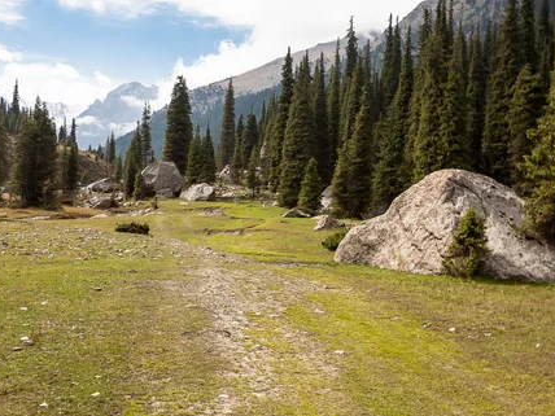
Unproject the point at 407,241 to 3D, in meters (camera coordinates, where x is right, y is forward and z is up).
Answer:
(7.74, 27.72, -2.00)

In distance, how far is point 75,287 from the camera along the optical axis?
17781 millimetres

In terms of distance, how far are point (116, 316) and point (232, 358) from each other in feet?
15.3

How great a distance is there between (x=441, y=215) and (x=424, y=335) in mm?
12708

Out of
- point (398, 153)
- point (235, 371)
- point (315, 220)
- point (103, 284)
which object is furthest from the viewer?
point (398, 153)

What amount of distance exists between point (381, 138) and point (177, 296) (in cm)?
6721

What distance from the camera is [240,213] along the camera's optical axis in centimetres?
6589

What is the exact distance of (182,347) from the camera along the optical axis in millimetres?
12250

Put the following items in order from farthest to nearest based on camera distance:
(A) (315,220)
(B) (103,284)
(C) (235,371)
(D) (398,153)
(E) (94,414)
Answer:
1. (D) (398,153)
2. (A) (315,220)
3. (B) (103,284)
4. (C) (235,371)
5. (E) (94,414)

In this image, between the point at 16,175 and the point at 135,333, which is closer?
the point at 135,333

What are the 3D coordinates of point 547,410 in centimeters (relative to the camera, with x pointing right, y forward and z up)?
(594, 1052, -445)

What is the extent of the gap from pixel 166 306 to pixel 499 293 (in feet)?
49.6

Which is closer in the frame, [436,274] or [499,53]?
[436,274]

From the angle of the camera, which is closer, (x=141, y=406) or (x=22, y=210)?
(x=141, y=406)

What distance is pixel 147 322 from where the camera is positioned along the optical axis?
14165mm

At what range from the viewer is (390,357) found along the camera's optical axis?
13.1m

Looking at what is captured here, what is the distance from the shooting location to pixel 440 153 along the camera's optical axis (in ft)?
178

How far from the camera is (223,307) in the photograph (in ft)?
55.2

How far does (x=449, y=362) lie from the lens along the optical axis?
13095mm

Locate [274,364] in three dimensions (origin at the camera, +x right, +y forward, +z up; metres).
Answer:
(-0.10, 11.91, -4.07)

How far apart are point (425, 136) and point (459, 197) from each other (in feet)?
102

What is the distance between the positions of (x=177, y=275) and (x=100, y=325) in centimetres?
889

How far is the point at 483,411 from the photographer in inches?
406
